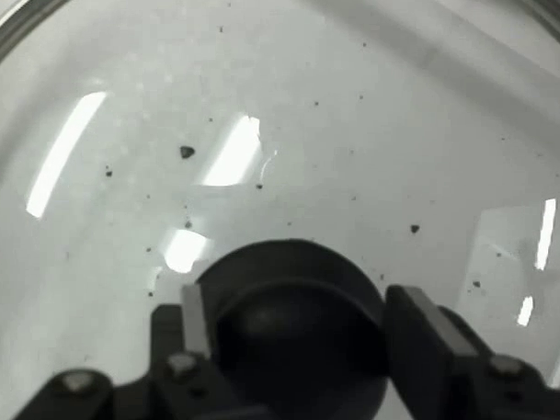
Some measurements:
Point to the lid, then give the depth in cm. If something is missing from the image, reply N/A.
x=319, y=198, 28.2 cm
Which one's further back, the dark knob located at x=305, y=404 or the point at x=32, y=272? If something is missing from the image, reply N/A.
The point at x=32, y=272
